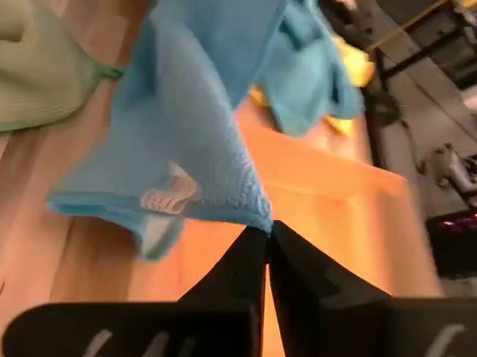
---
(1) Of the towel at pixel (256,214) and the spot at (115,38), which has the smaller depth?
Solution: The towel at pixel (256,214)
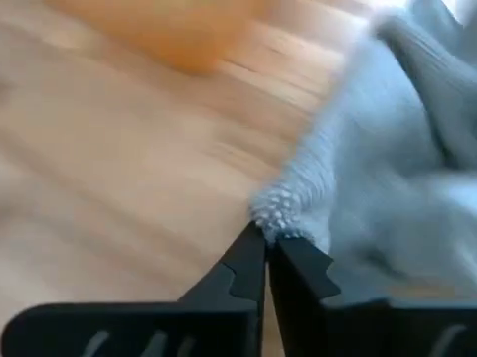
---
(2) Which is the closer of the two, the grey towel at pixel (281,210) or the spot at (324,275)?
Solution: The spot at (324,275)
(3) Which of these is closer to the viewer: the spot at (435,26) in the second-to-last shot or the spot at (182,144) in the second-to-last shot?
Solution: The spot at (182,144) in the second-to-last shot
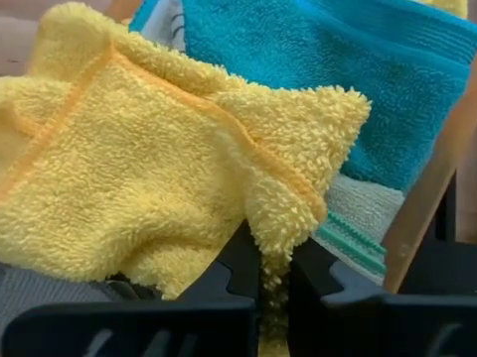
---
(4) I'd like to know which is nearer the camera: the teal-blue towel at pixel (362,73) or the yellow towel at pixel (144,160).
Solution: The yellow towel
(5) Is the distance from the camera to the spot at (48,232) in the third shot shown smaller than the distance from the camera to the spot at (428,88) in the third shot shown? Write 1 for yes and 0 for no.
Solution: 1
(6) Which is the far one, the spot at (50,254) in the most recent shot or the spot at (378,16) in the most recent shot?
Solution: The spot at (378,16) in the most recent shot
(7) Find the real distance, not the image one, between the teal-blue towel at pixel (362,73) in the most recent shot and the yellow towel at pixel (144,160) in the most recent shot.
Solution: Roughly 4.0 inches
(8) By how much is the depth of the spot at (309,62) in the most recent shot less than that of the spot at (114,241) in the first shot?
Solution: 2.5 inches
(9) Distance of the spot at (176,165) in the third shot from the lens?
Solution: Roughly 4.2 inches
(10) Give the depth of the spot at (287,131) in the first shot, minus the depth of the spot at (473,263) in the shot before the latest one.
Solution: 8.7 inches
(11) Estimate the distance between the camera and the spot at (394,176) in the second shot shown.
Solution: Roughly 6.6 inches
